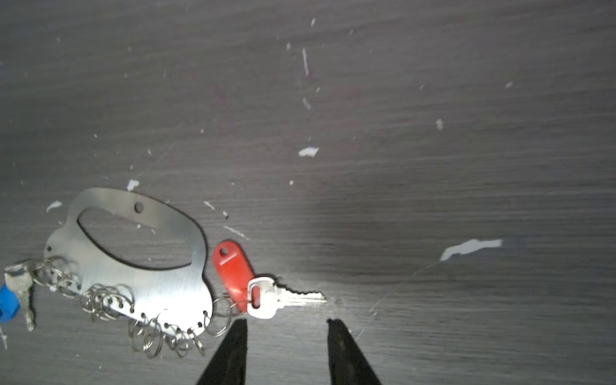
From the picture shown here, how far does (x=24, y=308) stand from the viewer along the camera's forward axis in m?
0.19

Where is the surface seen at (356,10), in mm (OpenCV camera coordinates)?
(31, -111, 163)

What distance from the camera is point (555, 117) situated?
0.15 m

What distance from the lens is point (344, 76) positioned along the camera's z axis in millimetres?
164

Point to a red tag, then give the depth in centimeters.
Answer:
(233, 273), 17.0 centimeters

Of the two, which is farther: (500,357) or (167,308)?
(167,308)

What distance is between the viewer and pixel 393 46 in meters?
0.16

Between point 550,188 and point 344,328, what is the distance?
0.15 meters

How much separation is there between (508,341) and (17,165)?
378 mm

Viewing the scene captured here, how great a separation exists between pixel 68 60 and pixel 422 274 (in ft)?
1.00

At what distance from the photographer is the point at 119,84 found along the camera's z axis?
181mm

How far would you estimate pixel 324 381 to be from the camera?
16.5cm

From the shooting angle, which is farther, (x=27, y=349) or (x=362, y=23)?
(x=27, y=349)

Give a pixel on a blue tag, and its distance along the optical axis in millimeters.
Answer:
(6,304), 191 millimeters

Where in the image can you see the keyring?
[164, 283]

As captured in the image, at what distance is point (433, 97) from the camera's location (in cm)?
15.9

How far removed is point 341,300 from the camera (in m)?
0.16

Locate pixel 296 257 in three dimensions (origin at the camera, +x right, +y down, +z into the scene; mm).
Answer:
(-9, 41, 167)

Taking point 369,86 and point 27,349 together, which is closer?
point 369,86

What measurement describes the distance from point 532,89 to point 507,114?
0.71 inches
